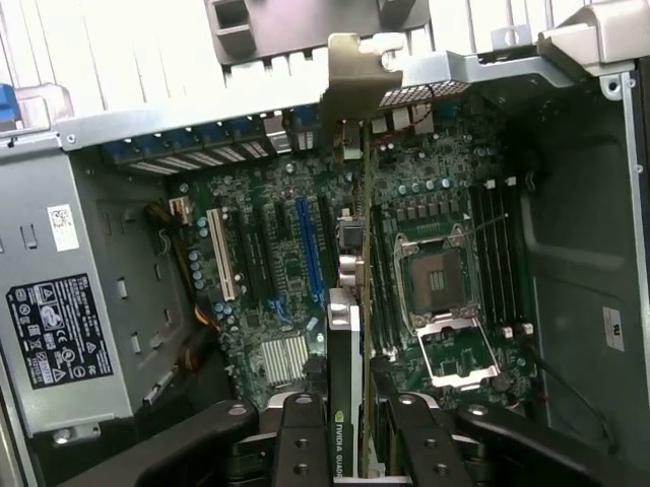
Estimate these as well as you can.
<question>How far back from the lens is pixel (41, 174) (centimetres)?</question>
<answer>Depth: 22.7 centimetres.</answer>
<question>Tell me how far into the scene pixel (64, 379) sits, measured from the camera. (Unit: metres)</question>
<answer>It's about 0.242 metres away.</answer>
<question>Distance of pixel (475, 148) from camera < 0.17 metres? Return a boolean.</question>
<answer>false</answer>
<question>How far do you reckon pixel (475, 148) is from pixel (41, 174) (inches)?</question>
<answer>They're about 13.7 inches apart.</answer>
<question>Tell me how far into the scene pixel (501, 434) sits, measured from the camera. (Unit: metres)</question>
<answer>The depth is 0.091 metres.</answer>
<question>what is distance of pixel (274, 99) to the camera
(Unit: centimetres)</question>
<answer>22.4 centimetres or so.</answer>
